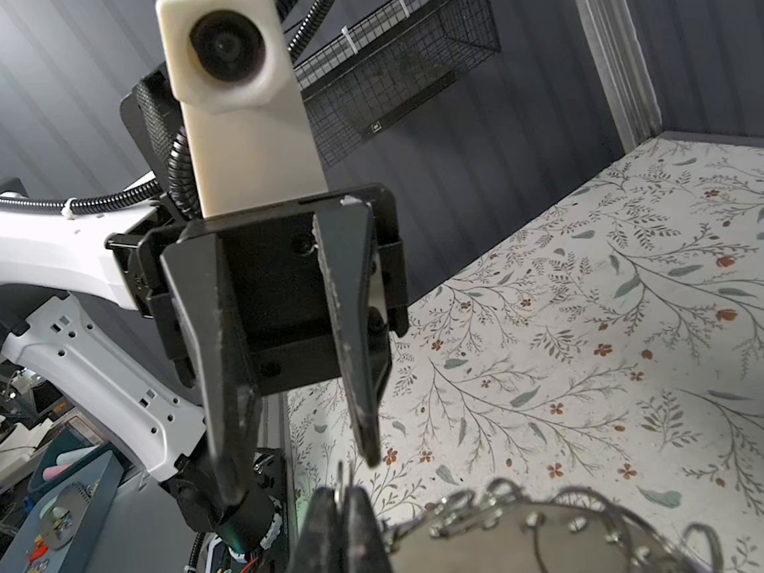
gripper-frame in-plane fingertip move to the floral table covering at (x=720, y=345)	33.6 centimeters right and 15.3 centimeters down
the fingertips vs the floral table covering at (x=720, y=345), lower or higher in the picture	lower
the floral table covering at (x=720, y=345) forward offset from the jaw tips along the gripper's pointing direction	25.1 centimeters
